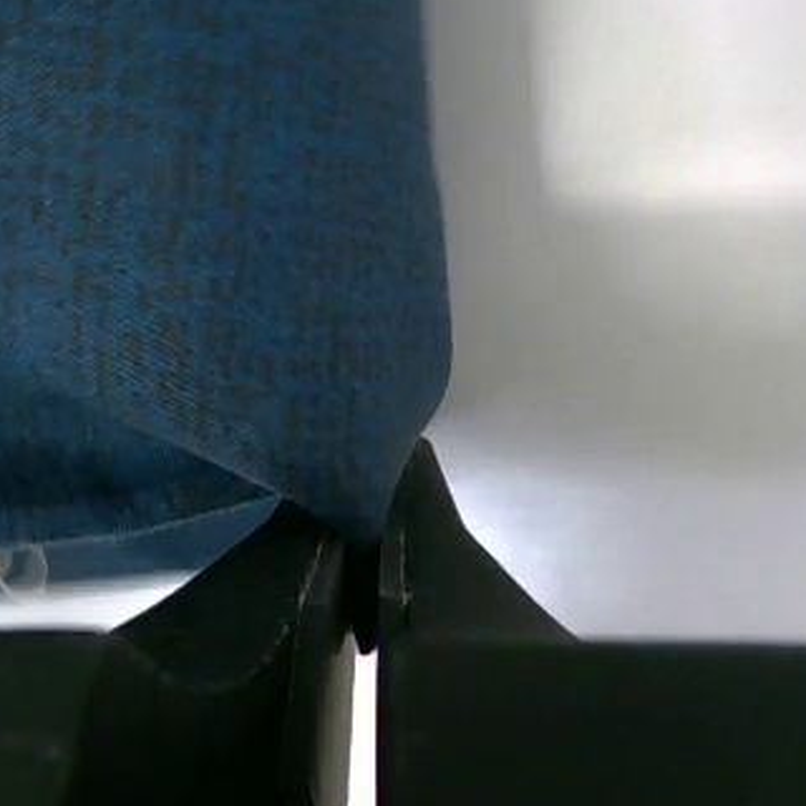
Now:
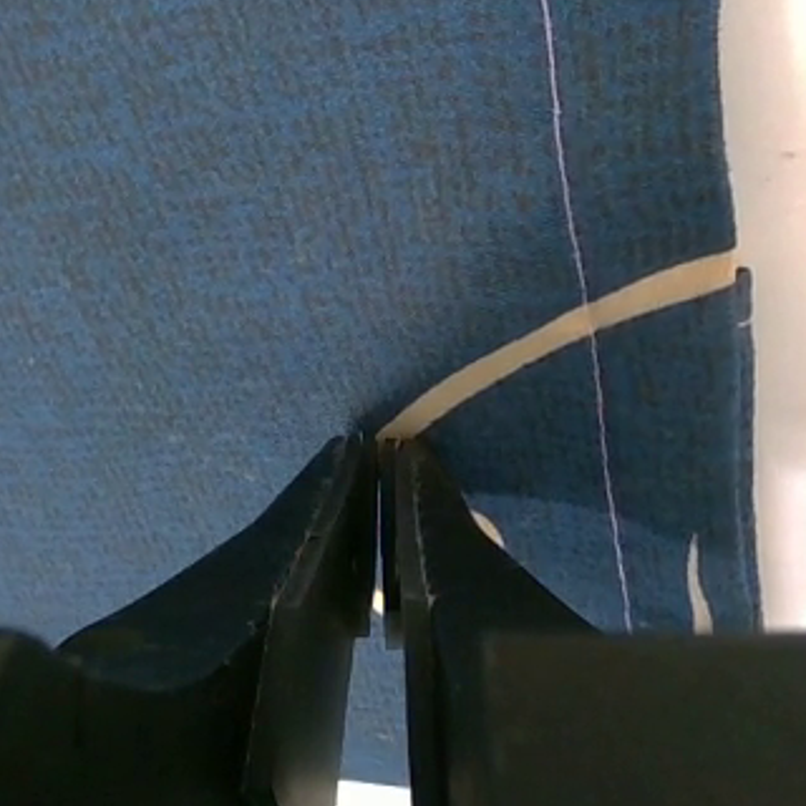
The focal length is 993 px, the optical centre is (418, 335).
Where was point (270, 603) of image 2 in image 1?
on the gripper
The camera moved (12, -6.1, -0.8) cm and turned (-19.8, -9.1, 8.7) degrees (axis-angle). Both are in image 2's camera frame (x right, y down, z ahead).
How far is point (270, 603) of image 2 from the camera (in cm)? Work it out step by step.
Match in image 1: it moves with the camera, so can't triangulate
Estimated depth ~ 8.6 cm
